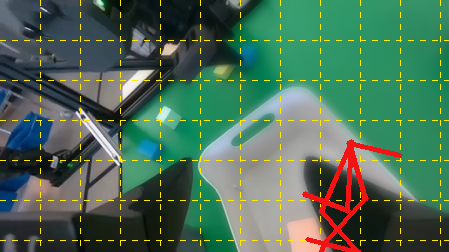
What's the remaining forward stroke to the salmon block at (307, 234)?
about 0.055 m
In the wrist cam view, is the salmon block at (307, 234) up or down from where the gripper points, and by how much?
down 0.101 m
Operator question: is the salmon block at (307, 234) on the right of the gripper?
yes
